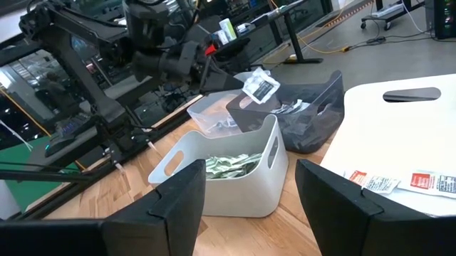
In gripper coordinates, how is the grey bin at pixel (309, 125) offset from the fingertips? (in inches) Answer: The TCP reaches the grey bin at pixel (309, 125) after a tool-frame translation of 4.3 in right, 2.6 in down and 9.5 in forward.
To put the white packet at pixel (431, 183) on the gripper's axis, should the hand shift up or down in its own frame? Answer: For pointing at the white packet at pixel (431, 183), the required vertical shift in the gripper's own frame is down.
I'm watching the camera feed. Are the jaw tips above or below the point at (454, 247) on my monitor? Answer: The jaw tips appear above the point at (454, 247) in the frame.
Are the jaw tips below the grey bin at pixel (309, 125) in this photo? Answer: Yes.
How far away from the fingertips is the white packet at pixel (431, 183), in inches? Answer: Distance from the fingertips to the white packet at pixel (431, 183): 9.4 in.
